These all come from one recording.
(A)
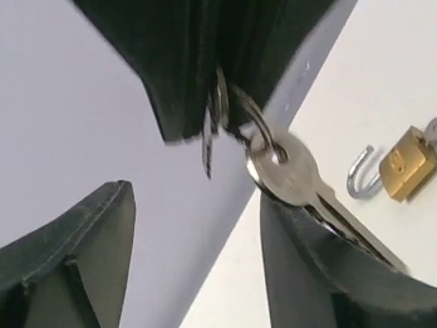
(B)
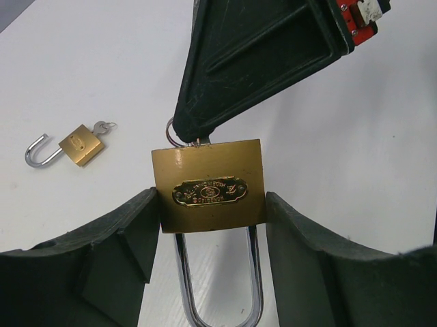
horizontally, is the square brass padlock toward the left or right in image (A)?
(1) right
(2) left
(1) right
